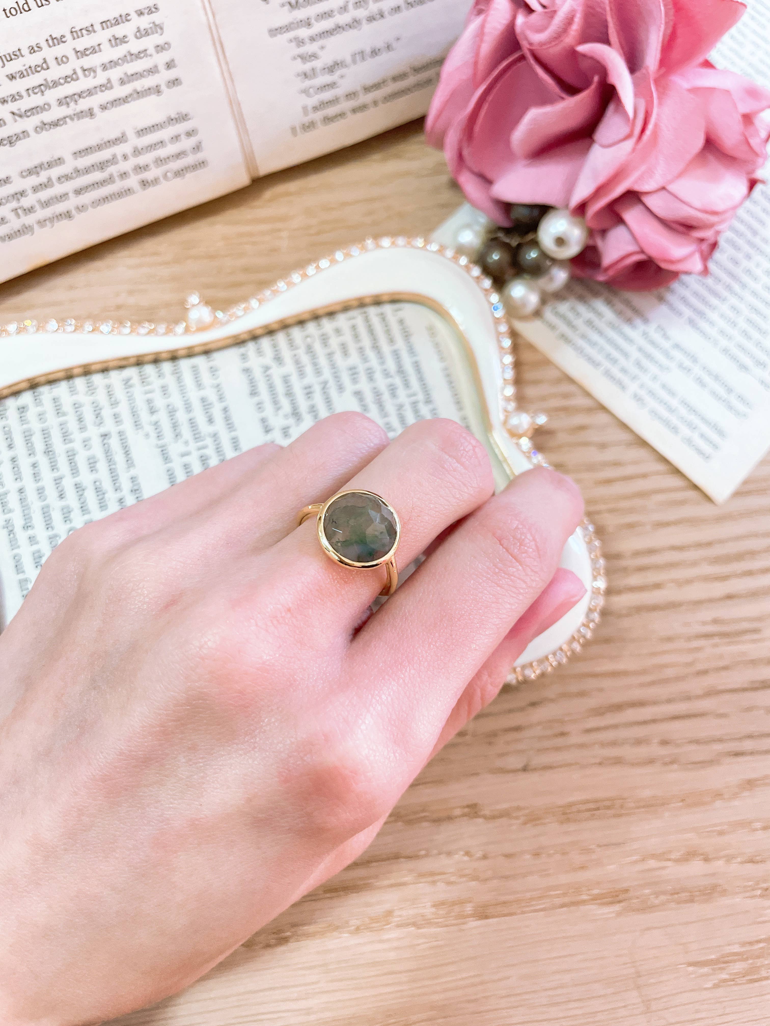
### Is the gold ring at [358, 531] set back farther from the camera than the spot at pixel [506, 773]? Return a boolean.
False

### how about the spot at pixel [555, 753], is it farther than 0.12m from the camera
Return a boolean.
True

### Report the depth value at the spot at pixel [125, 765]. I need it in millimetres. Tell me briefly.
Along the camera's viewing axis, the spot at pixel [125, 765] is 151mm out.

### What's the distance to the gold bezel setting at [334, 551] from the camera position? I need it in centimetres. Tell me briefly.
Looking through the camera, the gold bezel setting at [334, 551] is about 15cm away.

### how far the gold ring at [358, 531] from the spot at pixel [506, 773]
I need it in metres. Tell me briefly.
The straight-line distance between the gold ring at [358, 531] and the spot at pixel [506, 773] is 0.08m.

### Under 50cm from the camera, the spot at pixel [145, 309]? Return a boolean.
True

